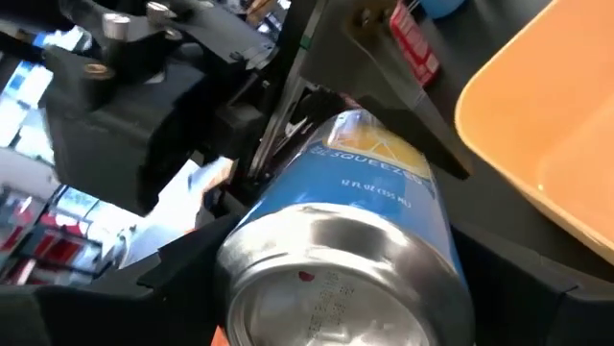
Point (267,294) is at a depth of 8 cm.
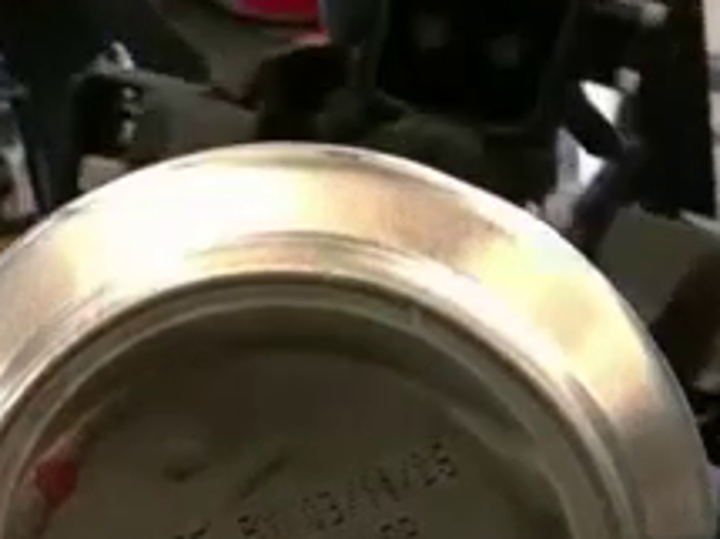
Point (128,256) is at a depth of 8 cm.
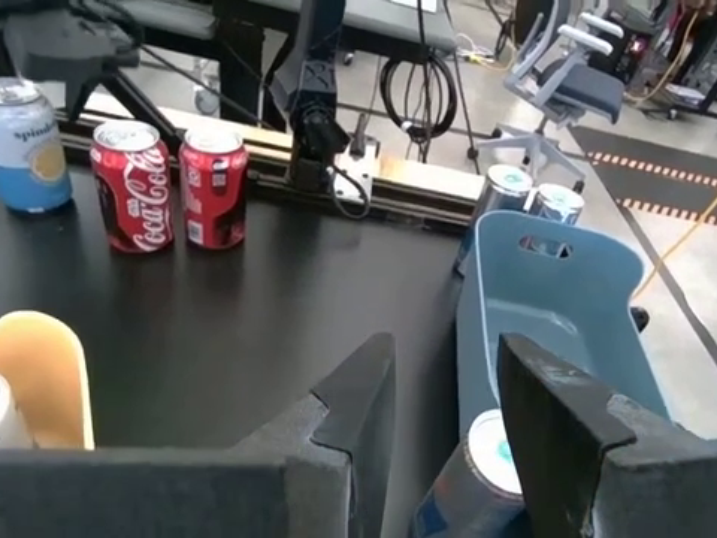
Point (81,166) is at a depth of 62 cm.
